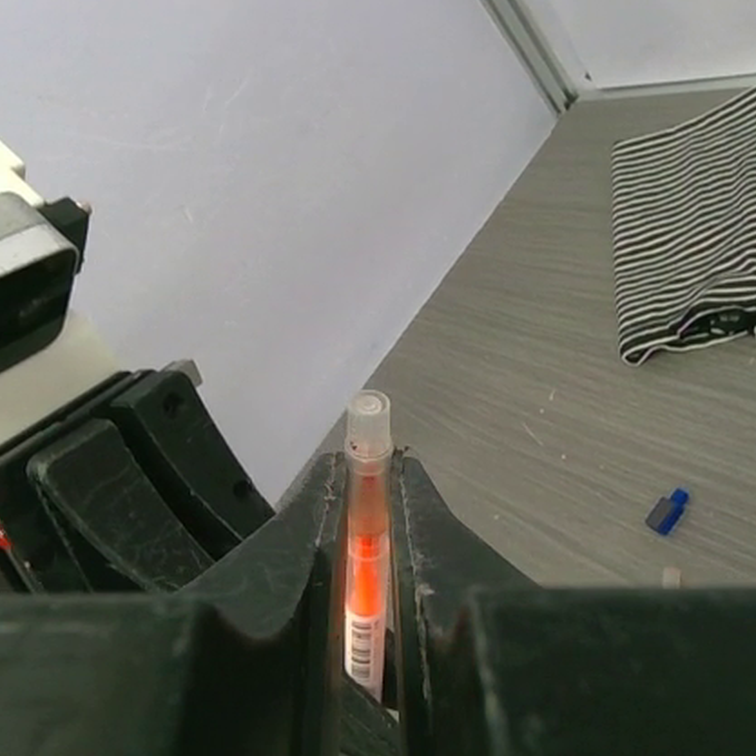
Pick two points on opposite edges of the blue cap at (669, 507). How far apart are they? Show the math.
True span ≈ 3.5 cm
Opposite edges: (654, 531), (682, 488)
Apparent span = √((682 − 654)² + (531 − 488)²) = 51 px
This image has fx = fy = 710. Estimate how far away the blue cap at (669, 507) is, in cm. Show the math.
Distance from the camera = focal length × true span ÷ apparent span = 710 × 3.5 ÷ 51 = 48.7 cm
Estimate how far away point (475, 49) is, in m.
0.842
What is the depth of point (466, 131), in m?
0.866
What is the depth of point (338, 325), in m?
0.846
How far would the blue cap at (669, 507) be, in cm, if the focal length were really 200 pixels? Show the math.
Distance from the camera = focal length × true span ÷ apparent span = 200 × 3.5 ÷ 51 = 13.7 cm
